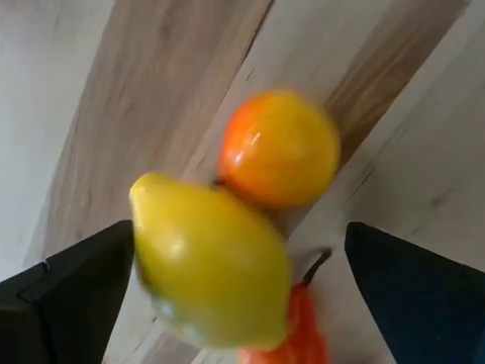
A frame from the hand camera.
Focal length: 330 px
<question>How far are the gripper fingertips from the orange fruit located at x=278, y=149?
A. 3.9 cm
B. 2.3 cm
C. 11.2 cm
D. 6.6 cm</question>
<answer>A. 3.9 cm</answer>
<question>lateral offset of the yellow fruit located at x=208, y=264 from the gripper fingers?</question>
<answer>1.0 cm to the left.</answer>
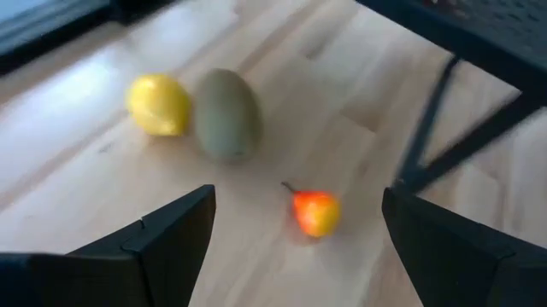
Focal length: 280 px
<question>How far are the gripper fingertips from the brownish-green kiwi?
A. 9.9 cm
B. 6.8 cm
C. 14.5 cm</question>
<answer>A. 9.9 cm</answer>
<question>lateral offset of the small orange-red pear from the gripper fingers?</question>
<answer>1.6 cm to the right.</answer>
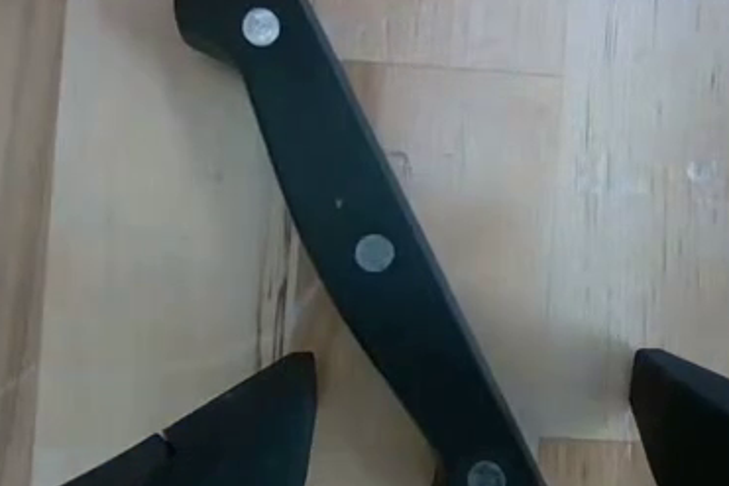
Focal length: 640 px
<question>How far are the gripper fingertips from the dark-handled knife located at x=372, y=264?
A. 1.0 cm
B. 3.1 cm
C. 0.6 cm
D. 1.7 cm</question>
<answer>B. 3.1 cm</answer>
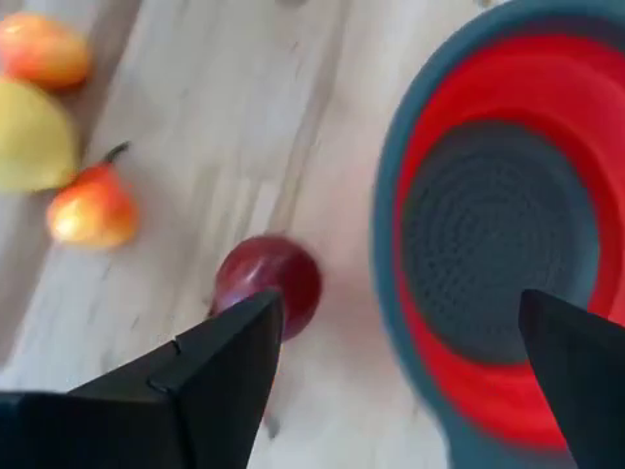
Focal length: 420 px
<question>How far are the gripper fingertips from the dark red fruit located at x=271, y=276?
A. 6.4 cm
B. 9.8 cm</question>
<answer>B. 9.8 cm</answer>
